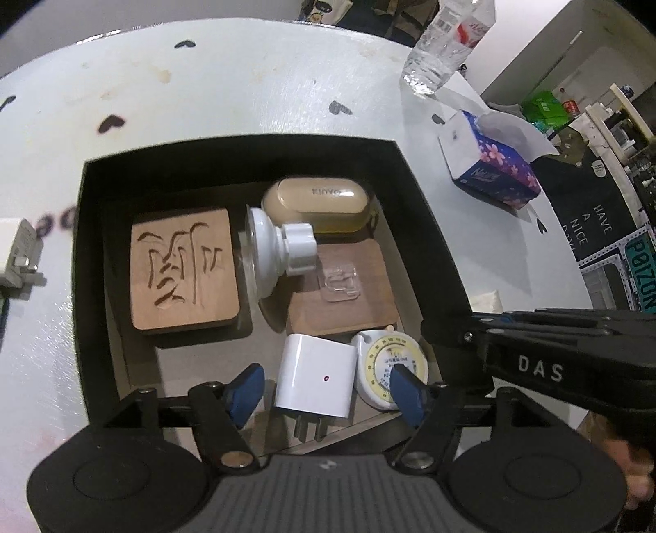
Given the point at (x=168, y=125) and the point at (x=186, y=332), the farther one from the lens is the point at (x=168, y=125).
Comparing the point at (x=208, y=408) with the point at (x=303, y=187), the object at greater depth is the point at (x=303, y=187).
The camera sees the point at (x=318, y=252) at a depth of 0.194 metres.
